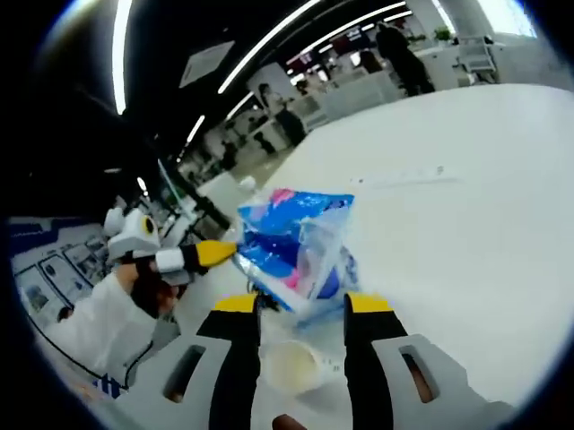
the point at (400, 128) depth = 51 centimeters.
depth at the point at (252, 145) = 460 centimeters.
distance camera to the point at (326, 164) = 63 centimeters.
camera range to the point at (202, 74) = 244 centimeters.
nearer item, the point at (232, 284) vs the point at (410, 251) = The point at (410, 251).
